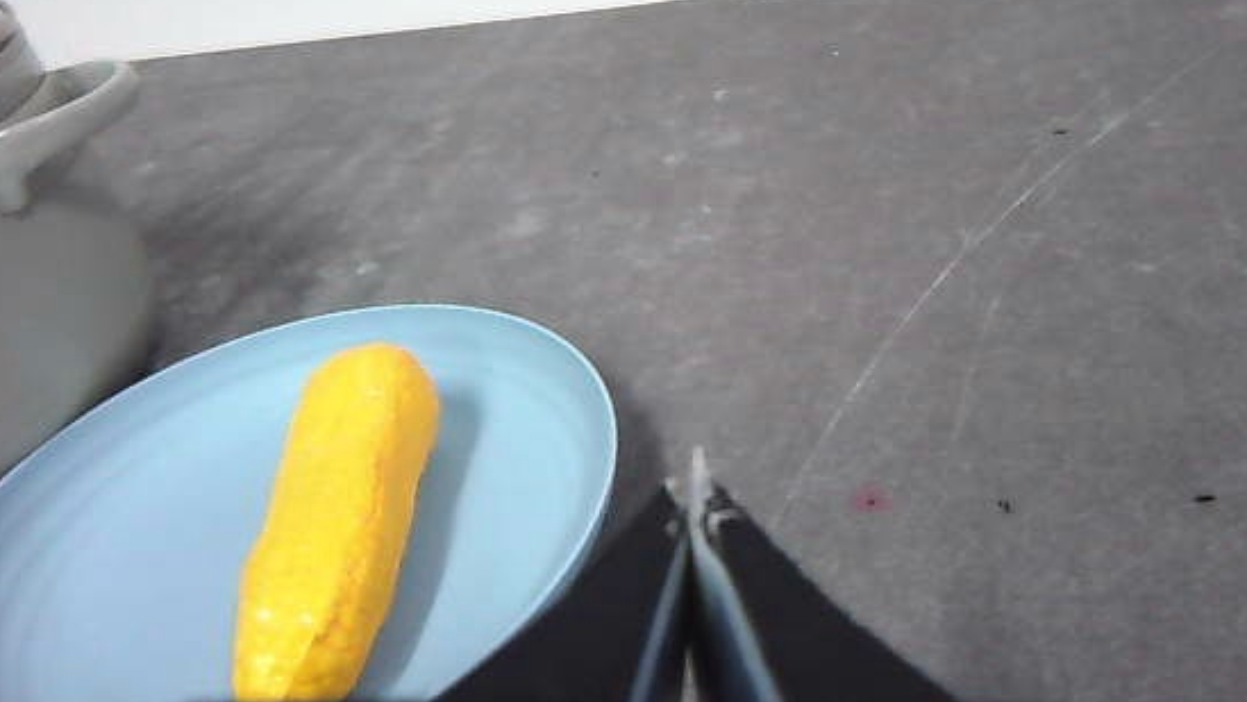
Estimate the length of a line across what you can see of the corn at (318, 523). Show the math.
Physical span: about 3.7 cm
Opposite edges: (269, 510), (404, 547)
Apparent span = sqrt((404 - 269)^2 + (547 - 510)^2) = 140 px
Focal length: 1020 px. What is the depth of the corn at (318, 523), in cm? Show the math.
Distance = focal length * physical span / apparent span = 1020 * 3.7 / 140 = 27.0 cm
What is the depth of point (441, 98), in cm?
64.1
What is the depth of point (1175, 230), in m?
0.39
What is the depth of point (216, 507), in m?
0.33
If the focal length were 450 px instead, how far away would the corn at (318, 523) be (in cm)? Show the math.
Distance = focal length * physical span / apparent span = 450 * 3.7 / 140 = 11.9 cm
